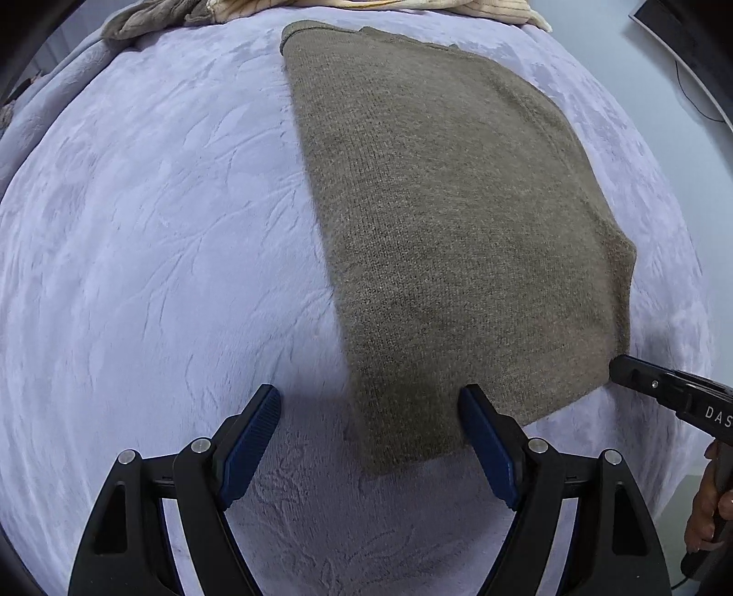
The actual distance between point (179, 160) and point (269, 143) is close to 6.1 cm.
Comparing point (181, 413) and point (236, 83), the more distant object is point (236, 83).
Looking through the camera, point (269, 143) is about 13.8 cm away.
The camera is separated from point (479, 143) by 13.7 cm.
Relative to the camera, point (179, 160) sits at a depth of 13.0 cm.
